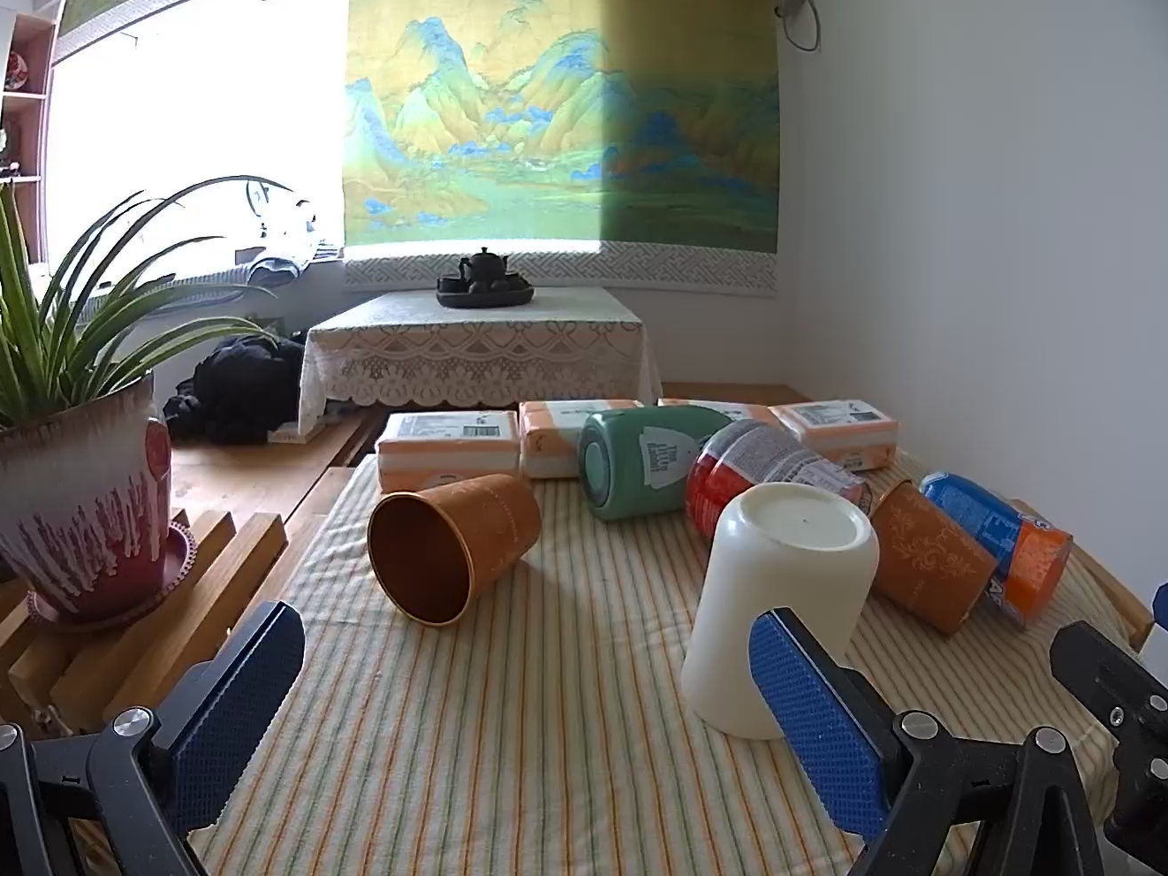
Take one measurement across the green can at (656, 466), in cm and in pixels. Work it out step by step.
True span ~ 7.5 cm
Edge pixels: (649, 406), (662, 513)
Span in the image = sqrt((662 - 649)**2 + (513 - 406)**2) = 108 px
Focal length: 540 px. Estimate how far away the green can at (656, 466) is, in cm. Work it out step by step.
Depth = focal length * true span / span in the image = 540 * 7.5 / 108 = 37.5 cm
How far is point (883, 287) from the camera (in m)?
1.208
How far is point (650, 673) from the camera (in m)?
0.248
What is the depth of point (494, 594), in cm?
30.8
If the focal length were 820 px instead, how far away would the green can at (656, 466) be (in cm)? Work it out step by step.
Depth = focal length * true span / span in the image = 820 * 7.5 / 108 = 56.9 cm
